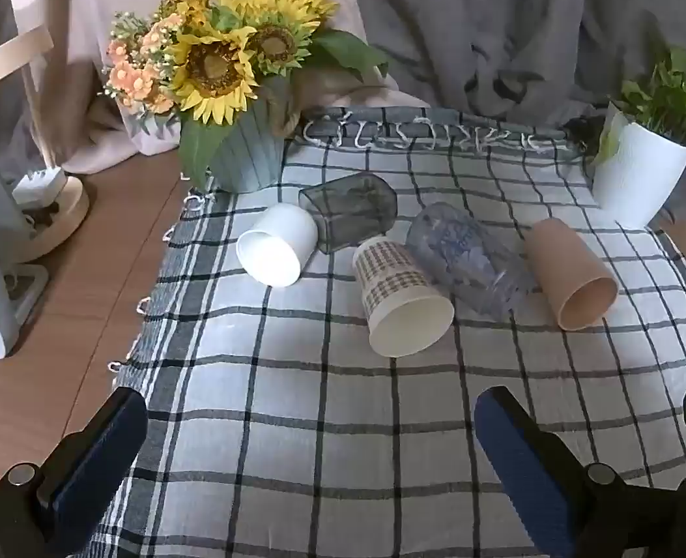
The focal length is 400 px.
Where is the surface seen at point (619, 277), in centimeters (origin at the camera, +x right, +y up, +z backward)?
(34.2, 0.1, -40.8)

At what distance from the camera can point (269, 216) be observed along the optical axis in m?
0.375

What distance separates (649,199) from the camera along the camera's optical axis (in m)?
0.433

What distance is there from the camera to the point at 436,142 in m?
0.583

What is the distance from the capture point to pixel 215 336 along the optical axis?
1.166 feet

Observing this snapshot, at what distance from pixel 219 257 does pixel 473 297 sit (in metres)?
0.271

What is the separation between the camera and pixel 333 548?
0.235 m

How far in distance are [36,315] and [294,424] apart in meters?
0.339

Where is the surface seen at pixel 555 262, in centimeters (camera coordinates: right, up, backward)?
(20.9, 1.6, -35.3)

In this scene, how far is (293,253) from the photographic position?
363 mm

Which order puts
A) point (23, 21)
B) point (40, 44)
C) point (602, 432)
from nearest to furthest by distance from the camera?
1. point (602, 432)
2. point (40, 44)
3. point (23, 21)

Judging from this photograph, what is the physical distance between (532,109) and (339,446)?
54.8 cm

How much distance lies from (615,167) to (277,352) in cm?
49.6

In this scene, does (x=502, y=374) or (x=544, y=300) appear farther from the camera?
(x=544, y=300)

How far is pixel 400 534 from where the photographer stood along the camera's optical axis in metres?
0.242

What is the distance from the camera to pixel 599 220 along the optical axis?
0.481 meters
